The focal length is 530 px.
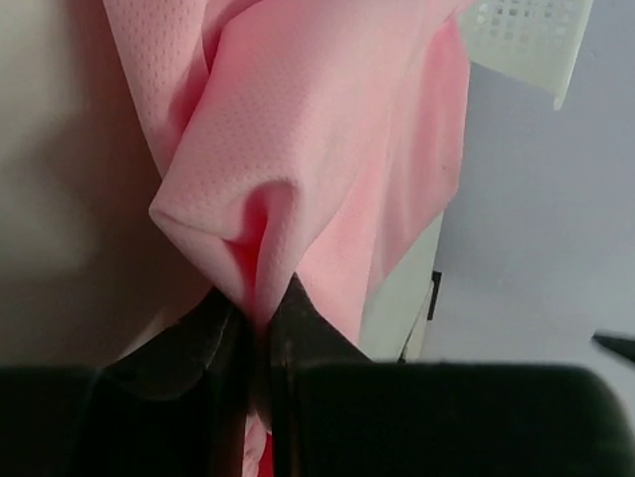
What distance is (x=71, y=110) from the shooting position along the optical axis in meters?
0.09

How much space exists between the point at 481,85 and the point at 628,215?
27.3 cm

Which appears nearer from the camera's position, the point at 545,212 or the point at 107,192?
the point at 107,192

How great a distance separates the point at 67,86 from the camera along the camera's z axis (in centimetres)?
9.1

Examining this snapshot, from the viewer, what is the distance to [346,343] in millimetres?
90

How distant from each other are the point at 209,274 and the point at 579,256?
2.655 feet

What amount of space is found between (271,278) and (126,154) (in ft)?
0.14

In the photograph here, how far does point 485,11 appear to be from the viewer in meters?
0.48

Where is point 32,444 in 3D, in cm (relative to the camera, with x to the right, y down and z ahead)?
(-2.0, 1.4, 3.6)

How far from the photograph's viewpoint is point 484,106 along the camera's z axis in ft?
2.46

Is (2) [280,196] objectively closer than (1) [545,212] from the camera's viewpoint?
Yes

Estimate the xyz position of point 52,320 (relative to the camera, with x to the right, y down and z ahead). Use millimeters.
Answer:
(-54, 17, 104)

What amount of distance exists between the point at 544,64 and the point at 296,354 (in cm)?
47.4

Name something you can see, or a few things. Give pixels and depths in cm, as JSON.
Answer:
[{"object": "fabric", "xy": [315, 114], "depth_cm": 11.6}]

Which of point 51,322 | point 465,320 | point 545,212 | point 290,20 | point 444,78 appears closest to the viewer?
point 51,322

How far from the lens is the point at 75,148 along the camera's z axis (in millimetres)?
97

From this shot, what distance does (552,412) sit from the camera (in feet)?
0.11

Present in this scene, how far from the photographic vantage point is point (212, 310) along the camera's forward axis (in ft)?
0.35
